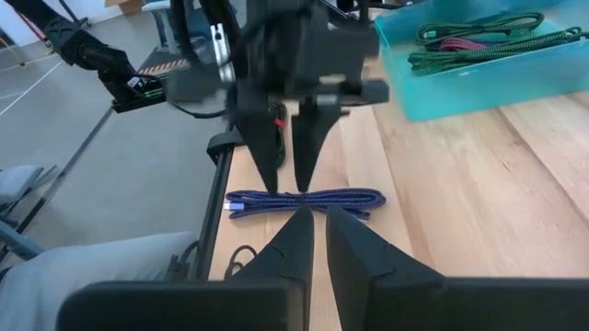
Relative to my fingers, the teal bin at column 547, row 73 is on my right.
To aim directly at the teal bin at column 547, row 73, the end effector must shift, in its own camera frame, up.
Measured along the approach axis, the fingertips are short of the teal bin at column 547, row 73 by 23.2 centimetres.
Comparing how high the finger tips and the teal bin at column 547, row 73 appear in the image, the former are lower.
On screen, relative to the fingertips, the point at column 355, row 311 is lower.
